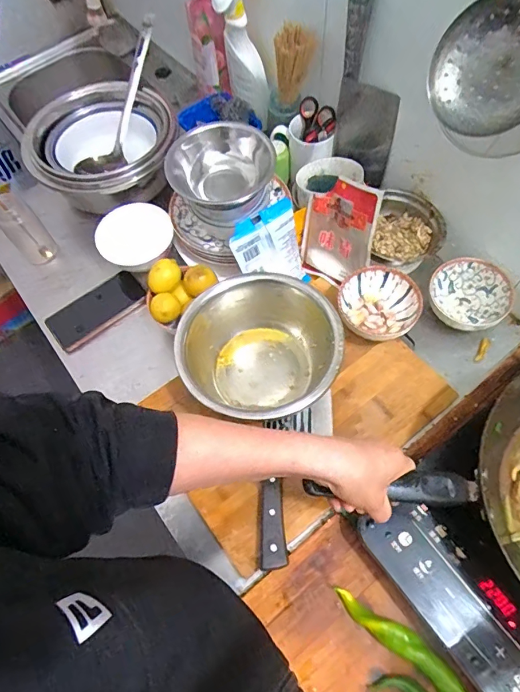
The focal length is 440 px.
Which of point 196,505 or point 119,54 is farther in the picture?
point 119,54

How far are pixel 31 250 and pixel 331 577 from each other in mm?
697

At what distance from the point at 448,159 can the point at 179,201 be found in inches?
16.99

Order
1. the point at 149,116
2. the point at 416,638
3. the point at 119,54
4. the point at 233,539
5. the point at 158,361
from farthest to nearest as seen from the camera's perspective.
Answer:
the point at 119,54
the point at 149,116
the point at 158,361
the point at 233,539
the point at 416,638

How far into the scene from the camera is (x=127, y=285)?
2.621 feet

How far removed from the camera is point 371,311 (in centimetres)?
66.7

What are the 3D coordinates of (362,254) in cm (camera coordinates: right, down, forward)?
(15.2, -13.5, 65.5)

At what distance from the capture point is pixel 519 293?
66.2 cm

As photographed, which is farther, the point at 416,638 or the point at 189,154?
the point at 189,154

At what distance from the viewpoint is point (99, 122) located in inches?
32.58

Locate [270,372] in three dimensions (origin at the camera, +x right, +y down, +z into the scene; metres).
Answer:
(0.016, 0.039, 0.650)

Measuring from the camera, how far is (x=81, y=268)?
2.700ft

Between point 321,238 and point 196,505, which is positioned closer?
point 196,505

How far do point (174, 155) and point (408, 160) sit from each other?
14.20 inches

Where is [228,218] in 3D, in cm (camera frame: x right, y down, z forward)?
(-4.6, -18.8, 65.5)

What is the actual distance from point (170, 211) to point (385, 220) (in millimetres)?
359

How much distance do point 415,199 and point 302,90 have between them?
262 millimetres

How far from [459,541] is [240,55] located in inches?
31.72

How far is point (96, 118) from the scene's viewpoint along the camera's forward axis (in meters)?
0.826

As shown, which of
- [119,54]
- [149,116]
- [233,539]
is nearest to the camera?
[233,539]

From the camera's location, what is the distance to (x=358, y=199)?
621mm

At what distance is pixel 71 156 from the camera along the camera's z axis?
79.7 centimetres

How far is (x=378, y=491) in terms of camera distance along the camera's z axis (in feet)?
1.299
